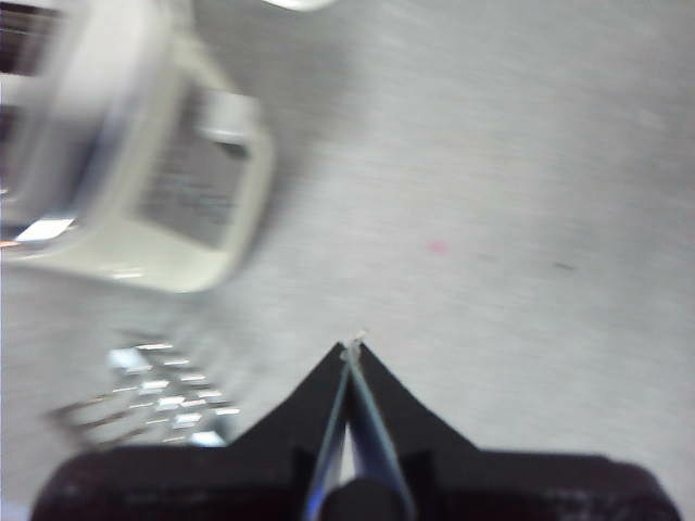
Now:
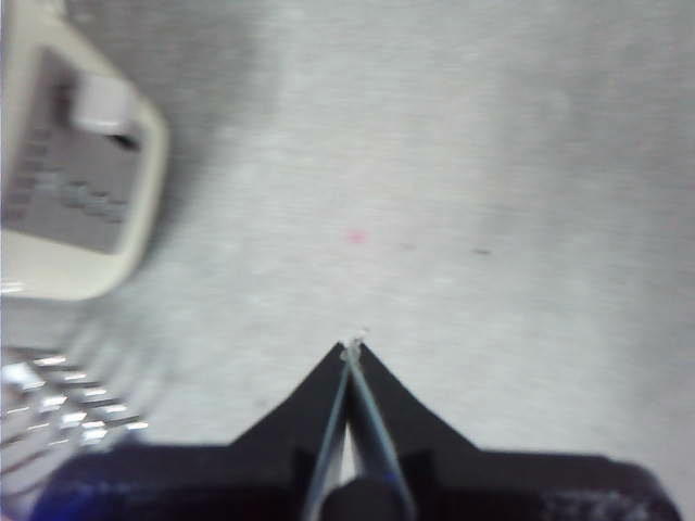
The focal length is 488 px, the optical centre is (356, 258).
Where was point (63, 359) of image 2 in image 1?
[169, 346]
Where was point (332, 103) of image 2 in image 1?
[420, 122]
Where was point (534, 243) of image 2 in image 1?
[620, 260]
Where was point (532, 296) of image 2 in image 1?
[616, 313]
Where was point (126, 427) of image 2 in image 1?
[216, 412]
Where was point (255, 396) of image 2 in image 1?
hidden
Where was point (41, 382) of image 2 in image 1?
[149, 365]
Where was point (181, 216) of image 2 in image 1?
[278, 222]
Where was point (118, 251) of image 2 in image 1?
[224, 250]
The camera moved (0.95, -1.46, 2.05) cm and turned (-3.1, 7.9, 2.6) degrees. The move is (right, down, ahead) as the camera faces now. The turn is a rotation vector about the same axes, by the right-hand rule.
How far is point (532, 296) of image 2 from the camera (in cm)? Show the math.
Match in image 1: (616, 313)
Lens distortion: small
Corrected for the turn = (616, 313) rotated by (3.1, -7.9, -2.6) degrees = (536, 274)
Shift in y = 274 - 296 = -22 px
Pixels from centre = 274 - 258 = 16 px
Depth = (focal length * move down - pixels from centre * move ahead) / shift = (488 * (-1.46) - 16 * 2.05) / (-22) = (-712.48 - 32.8) / (-22) = -745.28 / (-22) = 33.9 cm
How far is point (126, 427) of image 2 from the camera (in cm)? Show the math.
Match in image 1: (216, 412)
Lens distortion: small
Corrected for the turn = (216, 412) rotated by (3.1, -7.9, -2.6) degrees = (150, 398)
Shift in y = 398 - 427 = -29 px
Pixels from centre = 398 - 258 = 140 px
Depth = (focal length * move down - pixels from centre * move ahead) / shift = (488 * (-1.46) - 140 * 2.05) / (-29) = (-712.48 - 287) / (-29) = -999.48 / (-29) = 34.5 cm
